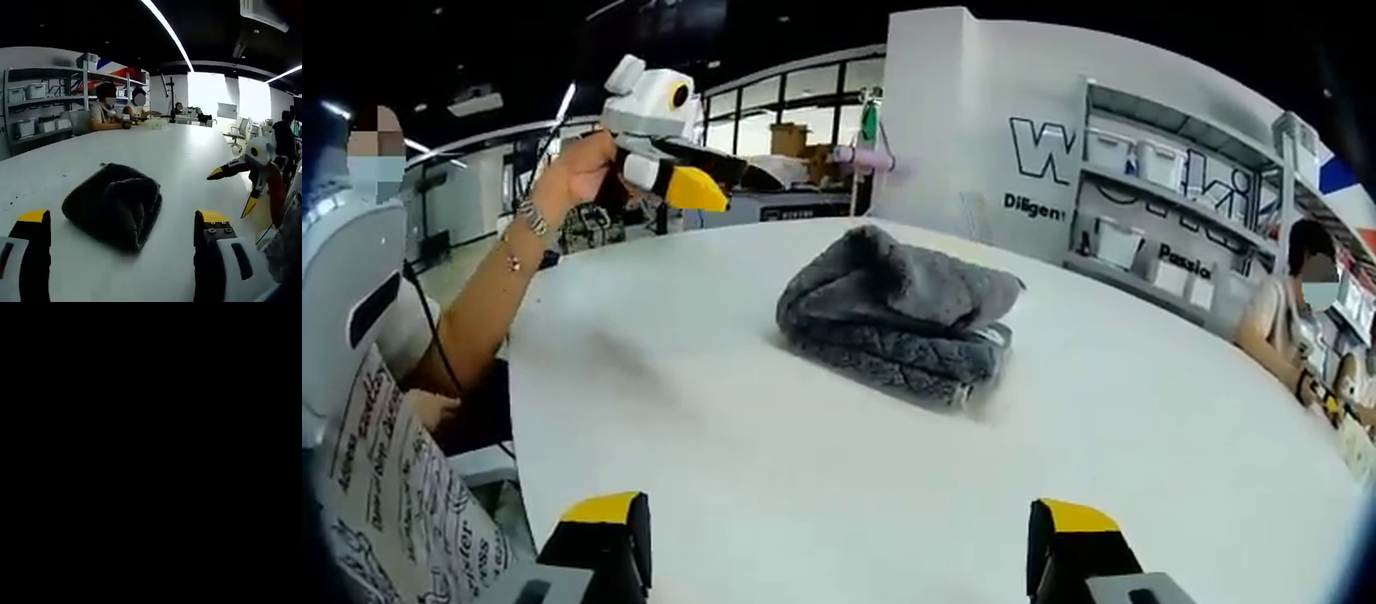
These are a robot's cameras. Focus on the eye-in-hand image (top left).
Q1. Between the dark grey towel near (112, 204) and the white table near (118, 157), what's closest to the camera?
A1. The dark grey towel

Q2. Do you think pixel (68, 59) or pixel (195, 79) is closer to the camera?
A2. Pixel (68, 59)

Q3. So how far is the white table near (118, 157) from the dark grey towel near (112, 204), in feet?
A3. 1.4 ft

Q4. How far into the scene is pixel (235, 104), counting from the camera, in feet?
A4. 15.4 ft

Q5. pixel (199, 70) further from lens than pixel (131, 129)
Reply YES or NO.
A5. YES

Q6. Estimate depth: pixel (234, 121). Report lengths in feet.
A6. 15.9 ft

